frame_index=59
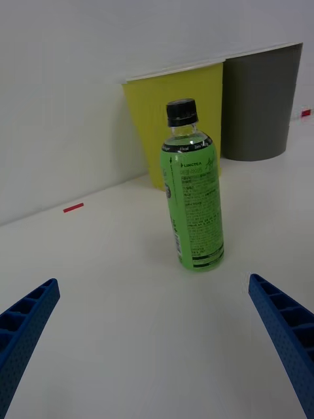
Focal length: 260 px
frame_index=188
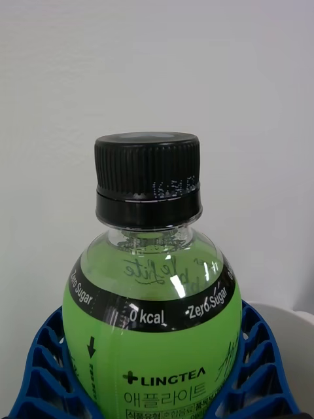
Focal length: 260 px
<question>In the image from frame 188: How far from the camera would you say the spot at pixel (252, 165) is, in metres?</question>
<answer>Around 0.365 m.</answer>
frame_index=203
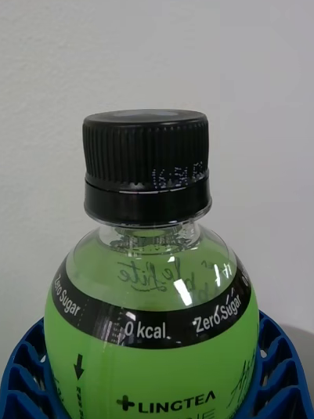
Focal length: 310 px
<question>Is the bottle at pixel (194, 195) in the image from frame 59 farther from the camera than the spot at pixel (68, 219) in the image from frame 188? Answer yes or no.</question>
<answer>Yes.</answer>
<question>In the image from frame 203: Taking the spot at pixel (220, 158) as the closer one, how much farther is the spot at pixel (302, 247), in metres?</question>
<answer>Around 0.158 m.</answer>
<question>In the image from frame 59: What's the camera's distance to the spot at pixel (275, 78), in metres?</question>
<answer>Around 0.507 m.</answer>
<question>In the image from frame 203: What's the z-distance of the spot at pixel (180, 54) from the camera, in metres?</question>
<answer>Around 0.238 m.</answer>
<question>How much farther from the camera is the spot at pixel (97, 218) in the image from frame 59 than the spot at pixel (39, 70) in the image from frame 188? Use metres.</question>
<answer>0.331 m.</answer>
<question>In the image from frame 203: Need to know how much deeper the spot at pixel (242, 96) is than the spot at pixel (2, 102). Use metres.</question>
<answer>Around 0.123 m.</answer>
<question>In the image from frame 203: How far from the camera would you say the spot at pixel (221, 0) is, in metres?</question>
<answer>Around 0.249 m.</answer>
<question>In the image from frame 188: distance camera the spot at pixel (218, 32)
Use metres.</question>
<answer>Around 0.267 m.</answer>
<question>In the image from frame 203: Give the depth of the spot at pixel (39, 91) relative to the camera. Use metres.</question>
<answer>Around 0.180 m.</answer>
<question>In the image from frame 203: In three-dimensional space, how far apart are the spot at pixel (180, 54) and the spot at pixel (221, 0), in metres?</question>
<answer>Around 0.063 m.</answer>
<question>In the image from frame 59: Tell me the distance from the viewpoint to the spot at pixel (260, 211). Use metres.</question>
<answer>Around 0.424 m.</answer>
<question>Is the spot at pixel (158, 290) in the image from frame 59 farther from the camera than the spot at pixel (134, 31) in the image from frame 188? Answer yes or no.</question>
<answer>Yes.</answer>
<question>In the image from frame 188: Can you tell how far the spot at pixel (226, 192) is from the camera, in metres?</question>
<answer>Around 0.350 m.</answer>
